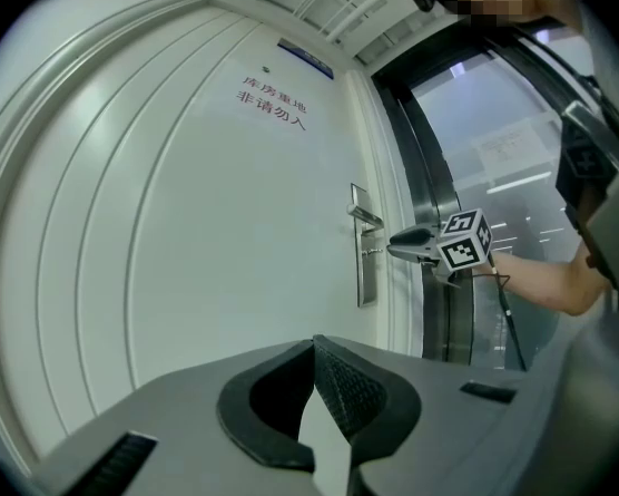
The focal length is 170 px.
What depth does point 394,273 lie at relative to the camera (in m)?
0.445

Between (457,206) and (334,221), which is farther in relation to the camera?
(457,206)

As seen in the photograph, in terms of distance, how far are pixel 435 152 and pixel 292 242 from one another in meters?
0.958

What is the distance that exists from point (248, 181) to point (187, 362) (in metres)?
0.302

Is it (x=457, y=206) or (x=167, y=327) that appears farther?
(x=457, y=206)

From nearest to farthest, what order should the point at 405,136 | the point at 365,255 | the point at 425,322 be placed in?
the point at 365,255, the point at 425,322, the point at 405,136

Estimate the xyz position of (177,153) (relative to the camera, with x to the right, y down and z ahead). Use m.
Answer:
(-0.212, -0.156, 0.211)

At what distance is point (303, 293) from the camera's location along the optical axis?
301 millimetres

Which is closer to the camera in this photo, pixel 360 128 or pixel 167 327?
pixel 167 327

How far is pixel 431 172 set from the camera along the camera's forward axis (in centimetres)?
72.0

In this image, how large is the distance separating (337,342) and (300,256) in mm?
228

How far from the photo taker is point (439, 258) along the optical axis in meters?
0.266

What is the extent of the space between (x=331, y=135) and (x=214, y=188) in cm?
39.3

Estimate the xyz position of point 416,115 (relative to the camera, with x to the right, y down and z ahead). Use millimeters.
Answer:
(669, -846, 796)

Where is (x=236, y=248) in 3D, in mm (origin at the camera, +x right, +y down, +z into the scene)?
(-113, -1, 248)

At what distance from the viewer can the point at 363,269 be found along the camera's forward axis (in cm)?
41.0

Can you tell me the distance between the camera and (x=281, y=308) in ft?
0.887

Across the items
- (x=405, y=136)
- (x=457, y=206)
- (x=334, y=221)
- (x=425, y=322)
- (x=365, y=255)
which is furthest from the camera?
(x=405, y=136)

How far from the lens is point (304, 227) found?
333mm

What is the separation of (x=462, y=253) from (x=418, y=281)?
39.1 cm

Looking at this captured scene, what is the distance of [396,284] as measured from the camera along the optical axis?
0.439m

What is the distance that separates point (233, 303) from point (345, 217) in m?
0.319

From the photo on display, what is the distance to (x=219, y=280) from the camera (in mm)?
224
